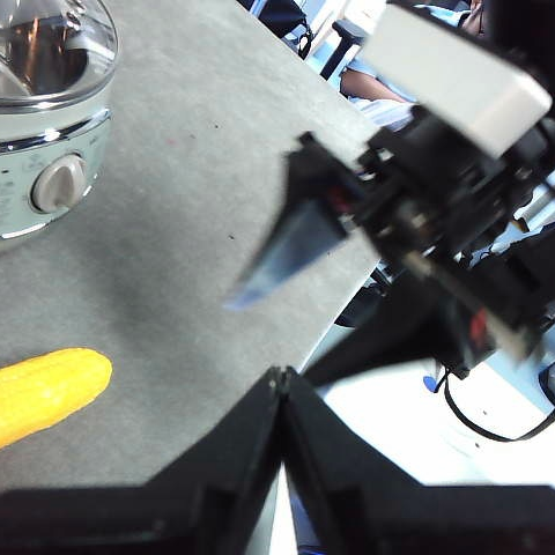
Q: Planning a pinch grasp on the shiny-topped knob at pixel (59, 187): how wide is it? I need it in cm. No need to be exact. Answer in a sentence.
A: The shiny-topped knob at pixel (59, 187) is approximately 4 cm in width.
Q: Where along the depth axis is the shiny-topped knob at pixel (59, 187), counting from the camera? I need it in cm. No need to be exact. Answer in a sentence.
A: The scene depth at the shiny-topped knob at pixel (59, 187) is 31 cm.
